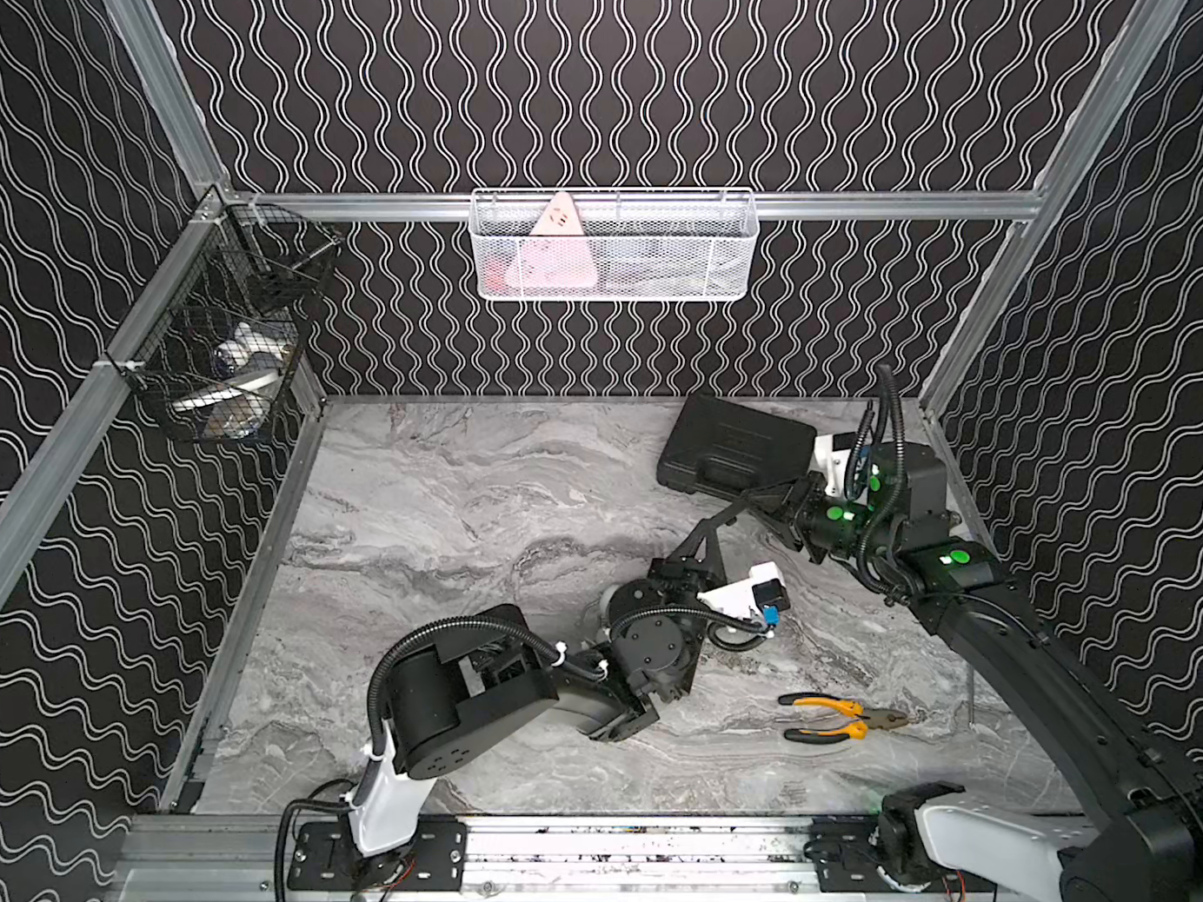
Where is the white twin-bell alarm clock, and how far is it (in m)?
(653, 648), 0.635 m
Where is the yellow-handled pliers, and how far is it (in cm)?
(863, 717), 85.8 cm
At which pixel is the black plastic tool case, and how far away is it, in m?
(715, 447), 1.090 m
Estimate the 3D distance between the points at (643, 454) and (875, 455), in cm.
56.4
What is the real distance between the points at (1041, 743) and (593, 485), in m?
0.730
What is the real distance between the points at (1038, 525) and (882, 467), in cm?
55.1
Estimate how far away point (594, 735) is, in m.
0.665
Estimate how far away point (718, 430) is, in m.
1.115
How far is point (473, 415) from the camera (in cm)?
121.0
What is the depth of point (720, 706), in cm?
87.4
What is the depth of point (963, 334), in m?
1.125
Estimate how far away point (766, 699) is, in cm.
88.2
